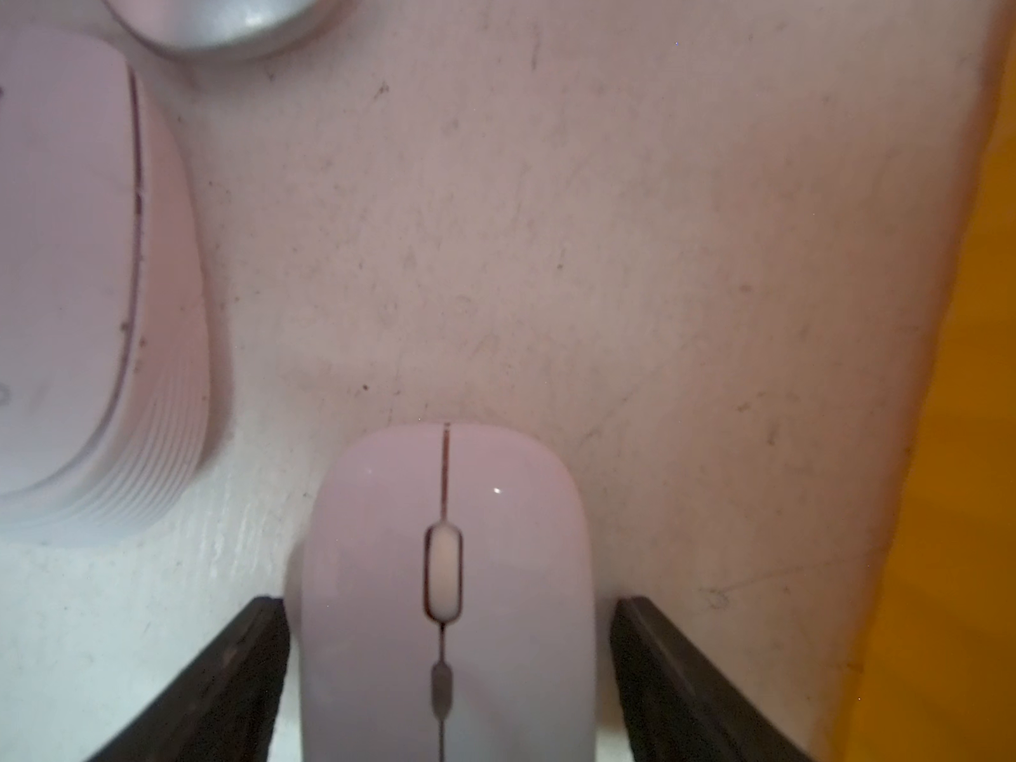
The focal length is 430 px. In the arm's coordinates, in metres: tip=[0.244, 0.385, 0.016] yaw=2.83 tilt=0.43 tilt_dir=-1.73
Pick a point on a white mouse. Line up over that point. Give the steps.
White mouse: at (442, 594)
Where the gripper would land: (467, 607)
Offset right in the picture ≈ -0.003 m
Offset up in the picture ≈ 0.014 m
Picture right, in the arm's axes = (cos(yaw), sin(yaw)) = (cos(2.83), sin(2.83)) = (-0.952, 0.307)
Picture up, in the arm's axes = (-sin(yaw), cos(yaw)) = (-0.307, -0.952)
Move = offset right × picture right + offset up × picture up = -0.003 × (-0.952, 0.307) + 0.014 × (-0.307, -0.952) = (-0.001, -0.014) m
Goal = tip + move = (0.244, 0.385) + (-0.001, -0.014) = (0.243, 0.371) m
Distance to move = √((-0.001)² + (-0.014)²) = 0.014 m
Already lined up (within 0.02 m)? 0.014 < 0.02, so yes
